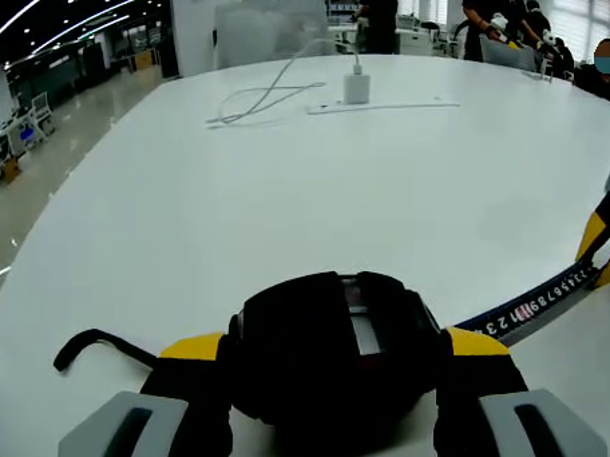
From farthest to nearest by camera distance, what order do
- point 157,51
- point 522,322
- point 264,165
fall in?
point 157,51 > point 264,165 > point 522,322

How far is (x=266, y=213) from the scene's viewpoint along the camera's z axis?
0.852ft

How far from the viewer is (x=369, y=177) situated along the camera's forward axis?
0.290 metres

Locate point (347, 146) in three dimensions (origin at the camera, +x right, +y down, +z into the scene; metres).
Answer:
(0.052, -0.103, 0.344)

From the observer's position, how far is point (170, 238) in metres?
0.243

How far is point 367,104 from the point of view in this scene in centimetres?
45.8

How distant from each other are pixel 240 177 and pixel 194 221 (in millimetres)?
79

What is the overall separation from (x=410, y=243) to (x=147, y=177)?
325 millimetres

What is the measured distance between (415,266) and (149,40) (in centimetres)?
569.4

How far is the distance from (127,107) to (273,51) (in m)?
3.469

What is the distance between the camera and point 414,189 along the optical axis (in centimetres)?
26.8

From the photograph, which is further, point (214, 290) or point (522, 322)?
point (214, 290)

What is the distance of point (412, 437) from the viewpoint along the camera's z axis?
0.113m

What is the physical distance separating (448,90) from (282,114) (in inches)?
15.98

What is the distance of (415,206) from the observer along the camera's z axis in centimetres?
24.8

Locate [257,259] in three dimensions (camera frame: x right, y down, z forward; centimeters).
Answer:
(-3.7, 2.4, 21.8)

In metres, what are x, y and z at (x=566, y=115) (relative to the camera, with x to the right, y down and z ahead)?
(0.680, -0.288, 0.463)

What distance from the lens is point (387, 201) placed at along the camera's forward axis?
0.846 ft

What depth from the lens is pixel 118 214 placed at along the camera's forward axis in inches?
10.97

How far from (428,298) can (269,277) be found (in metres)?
0.113

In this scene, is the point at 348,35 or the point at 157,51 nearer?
the point at 348,35

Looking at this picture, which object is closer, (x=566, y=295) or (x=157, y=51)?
(x=566, y=295)

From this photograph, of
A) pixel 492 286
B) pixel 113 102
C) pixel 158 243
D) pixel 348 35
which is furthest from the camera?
pixel 113 102
